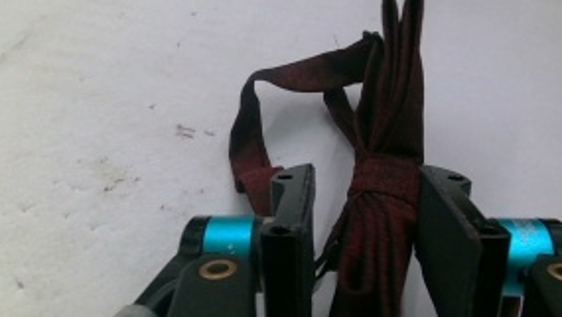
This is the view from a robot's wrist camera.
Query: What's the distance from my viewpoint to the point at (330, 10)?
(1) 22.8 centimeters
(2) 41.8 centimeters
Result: 1
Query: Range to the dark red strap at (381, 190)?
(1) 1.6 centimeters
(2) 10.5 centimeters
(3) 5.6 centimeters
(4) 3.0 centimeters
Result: 2
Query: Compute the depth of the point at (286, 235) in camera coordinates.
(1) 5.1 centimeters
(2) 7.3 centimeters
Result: 2
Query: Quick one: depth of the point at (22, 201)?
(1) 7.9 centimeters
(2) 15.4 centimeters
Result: 2
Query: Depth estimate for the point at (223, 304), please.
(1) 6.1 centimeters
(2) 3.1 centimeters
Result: 1
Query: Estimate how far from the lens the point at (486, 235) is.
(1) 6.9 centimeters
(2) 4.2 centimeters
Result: 1
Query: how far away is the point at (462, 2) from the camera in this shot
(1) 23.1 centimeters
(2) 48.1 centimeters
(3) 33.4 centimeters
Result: 1
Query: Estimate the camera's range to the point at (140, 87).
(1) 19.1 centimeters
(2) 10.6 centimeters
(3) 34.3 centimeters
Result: 1
